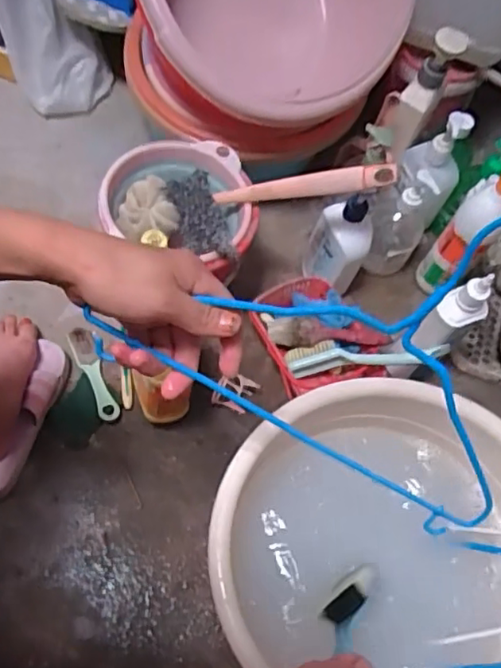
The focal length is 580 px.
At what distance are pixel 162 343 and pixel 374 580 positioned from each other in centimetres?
33.5

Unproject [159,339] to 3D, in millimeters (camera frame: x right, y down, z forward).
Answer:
(-66, 10, 407)

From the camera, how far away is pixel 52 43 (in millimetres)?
1037

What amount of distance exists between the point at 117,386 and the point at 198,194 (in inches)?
11.09

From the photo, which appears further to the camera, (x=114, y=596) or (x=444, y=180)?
(x=444, y=180)

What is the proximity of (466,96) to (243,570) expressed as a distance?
821mm

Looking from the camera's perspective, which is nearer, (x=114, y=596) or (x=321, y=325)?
(x=114, y=596)

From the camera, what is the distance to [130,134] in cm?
103.6

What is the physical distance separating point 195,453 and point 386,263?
1.436 feet

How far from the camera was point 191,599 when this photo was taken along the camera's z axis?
70.0cm

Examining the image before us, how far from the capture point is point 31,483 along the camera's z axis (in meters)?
0.732

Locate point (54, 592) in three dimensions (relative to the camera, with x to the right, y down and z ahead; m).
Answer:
(-0.257, 0.339, 0.671)

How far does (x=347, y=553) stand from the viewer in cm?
56.3

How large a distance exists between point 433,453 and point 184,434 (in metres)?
0.343

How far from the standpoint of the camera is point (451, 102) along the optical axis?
1024mm

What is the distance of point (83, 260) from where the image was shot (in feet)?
1.127

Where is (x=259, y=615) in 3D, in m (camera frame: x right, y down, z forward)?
(0.009, 0.265, 0.497)

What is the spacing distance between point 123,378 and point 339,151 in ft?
1.527

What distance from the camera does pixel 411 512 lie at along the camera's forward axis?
592 mm

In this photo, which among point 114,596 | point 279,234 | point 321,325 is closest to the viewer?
point 114,596

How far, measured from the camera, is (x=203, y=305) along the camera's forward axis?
14.85 inches

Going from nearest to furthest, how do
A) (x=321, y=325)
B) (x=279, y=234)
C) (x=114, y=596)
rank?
(x=114, y=596), (x=321, y=325), (x=279, y=234)
